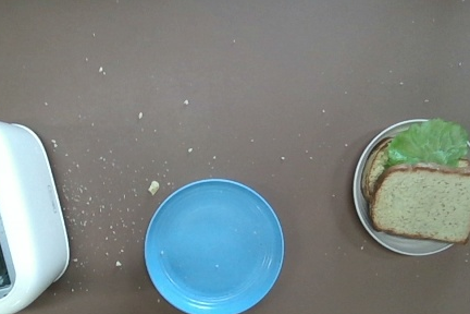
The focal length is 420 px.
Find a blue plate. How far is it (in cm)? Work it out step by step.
Pixel: (214, 238)
Edge pixels: (145, 248), (283, 248)
Span in pixels = 283 − 145 = 138 px
Real span ≈ 19.7 cm
Depth = focal length × real span ÷ span in pixels = 420 × 19.7 ÷ 138 = 60.0 cm
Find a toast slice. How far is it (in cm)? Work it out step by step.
Pixel: (422, 201)
Edge pixels: (426, 238), (433, 165)
Span in pixels = √((433 − 426)² + (238 − 165)²) = 73 px
Real span ≈ 10.7 cm
Depth = focal length × real span ÷ span in pixels = 420 × 10.7 ÷ 73 = 61.6 cm
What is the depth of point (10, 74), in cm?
59.6
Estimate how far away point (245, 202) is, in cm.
60.5
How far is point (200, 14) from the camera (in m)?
0.61
